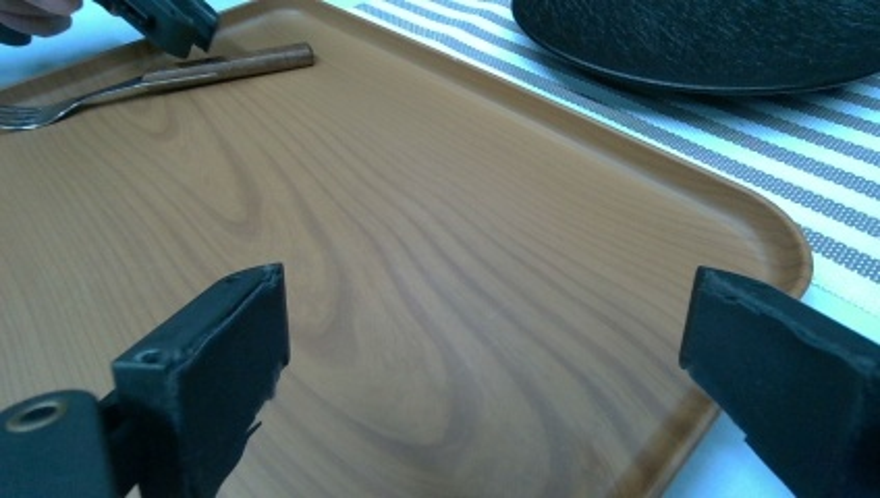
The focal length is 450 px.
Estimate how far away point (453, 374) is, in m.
0.140
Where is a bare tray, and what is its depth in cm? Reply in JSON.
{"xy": [490, 235], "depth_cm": 17.7}
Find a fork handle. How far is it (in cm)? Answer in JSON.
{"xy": [202, 71], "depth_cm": 27.3}
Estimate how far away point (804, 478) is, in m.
0.066
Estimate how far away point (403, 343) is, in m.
0.149
